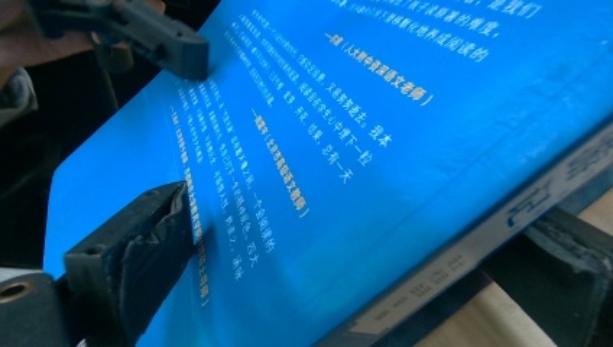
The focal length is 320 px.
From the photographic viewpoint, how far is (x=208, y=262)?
3.49 inches

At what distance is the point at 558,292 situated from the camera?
6.0 centimetres

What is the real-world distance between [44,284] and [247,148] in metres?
0.062

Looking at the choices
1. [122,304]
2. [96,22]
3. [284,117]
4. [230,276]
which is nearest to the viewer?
[122,304]

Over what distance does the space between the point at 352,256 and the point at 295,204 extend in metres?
0.022

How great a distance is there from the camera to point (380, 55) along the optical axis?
0.090m

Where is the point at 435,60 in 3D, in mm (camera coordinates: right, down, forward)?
(32, -28, 78)

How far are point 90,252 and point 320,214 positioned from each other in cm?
4.7

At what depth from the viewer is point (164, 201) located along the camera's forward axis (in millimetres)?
79

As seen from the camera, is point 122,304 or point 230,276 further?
point 230,276

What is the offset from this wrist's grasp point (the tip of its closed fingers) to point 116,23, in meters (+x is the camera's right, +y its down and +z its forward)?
(-0.095, -0.075, 0.030)

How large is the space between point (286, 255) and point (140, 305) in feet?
0.109

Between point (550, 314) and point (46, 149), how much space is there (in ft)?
1.346

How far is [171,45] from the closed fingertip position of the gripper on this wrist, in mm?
96

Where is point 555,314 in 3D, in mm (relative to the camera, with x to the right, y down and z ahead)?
(50, 28, 62)

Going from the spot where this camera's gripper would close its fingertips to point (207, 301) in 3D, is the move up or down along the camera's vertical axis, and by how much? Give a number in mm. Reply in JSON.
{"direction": "down", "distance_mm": 27}

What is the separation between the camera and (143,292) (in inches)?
2.67

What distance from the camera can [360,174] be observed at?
0.243 feet

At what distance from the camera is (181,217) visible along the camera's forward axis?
0.276ft

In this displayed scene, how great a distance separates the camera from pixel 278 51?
133mm

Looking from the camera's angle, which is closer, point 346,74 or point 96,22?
point 346,74

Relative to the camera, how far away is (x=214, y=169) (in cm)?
11.0

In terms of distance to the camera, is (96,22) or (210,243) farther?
(96,22)

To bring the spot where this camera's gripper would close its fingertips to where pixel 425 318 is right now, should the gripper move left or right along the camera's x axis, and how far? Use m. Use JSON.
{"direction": "right", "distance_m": 0.040}

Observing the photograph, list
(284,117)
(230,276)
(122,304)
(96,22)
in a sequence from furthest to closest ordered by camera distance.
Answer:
(96,22), (284,117), (230,276), (122,304)

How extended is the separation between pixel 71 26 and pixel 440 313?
0.210m

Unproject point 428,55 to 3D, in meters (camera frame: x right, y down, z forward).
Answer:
(0.031, -0.030, 0.080)
